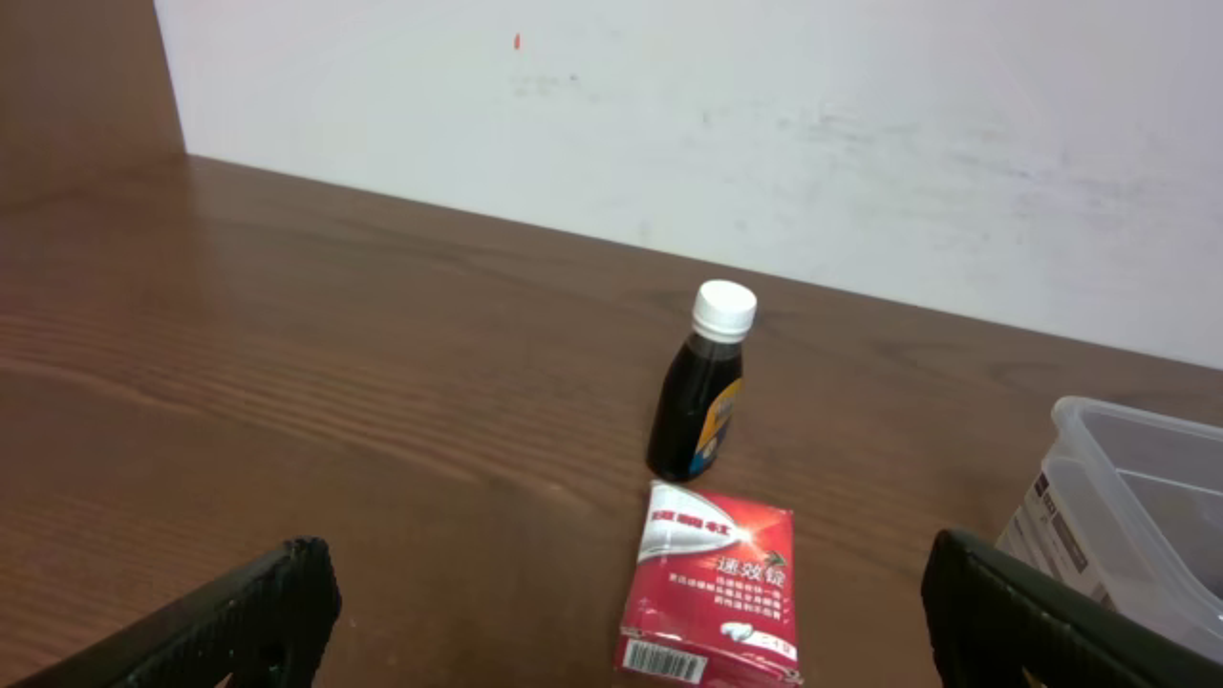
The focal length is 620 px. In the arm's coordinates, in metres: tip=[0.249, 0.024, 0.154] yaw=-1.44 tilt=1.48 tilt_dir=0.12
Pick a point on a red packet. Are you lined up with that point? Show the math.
Red packet: pixel (708, 627)
Going straight down, the gripper lands: below the image
Error right in the image ≈ 0.058 m
Error up in the image ≈ 0.082 m
Image right, in the arm's axes = (cos(yaw), sin(yaw)) = (cos(-1.44), sin(-1.44)) = (0.130, -0.991)
Image up, in the arm's axes = (-sin(yaw), cos(yaw)) = (0.991, 0.130)
Move = error right * image right + error up * image up = 0.058 * (0.130, -0.991) + 0.082 * (0.991, 0.130) = (0.089, -0.047) m
New position = tip + move = (0.249, 0.024) + (0.089, -0.047) = (0.338, -0.023) m
Distance to move = sqrt(0.089^2 + (-0.047)^2) = 0.101 m
Lined up (within 0.02 m)? 0.101 >= 0.02, so no
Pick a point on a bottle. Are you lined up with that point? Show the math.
Bottle: pixel (702, 383)
Going straight down, the gripper lands: below the image
Error right in the image ≈ 0.061 m
Error up in the image ≈ 0.200 m
Image right, in the arm's axes = (cos(yaw), sin(yaw)) = (cos(-1.44), sin(-1.44)) = (0.130, -0.991)
Image up, in the arm's axes = (-sin(yaw), cos(yaw)) = (0.991, 0.130)
Move = error right * image right + error up * image up = 0.061 * (0.130, -0.991) + 0.200 * (0.991, 0.130) = (0.206, -0.034) m
New position = tip + move = (0.249, 0.024) + (0.206, -0.034) = (0.455, -0.010) m
Distance to move = sqrt(0.206^2 + (-0.034)^2) = 0.209 m
Lined up (within 0.02 m)? 0.209 >= 0.02, so no
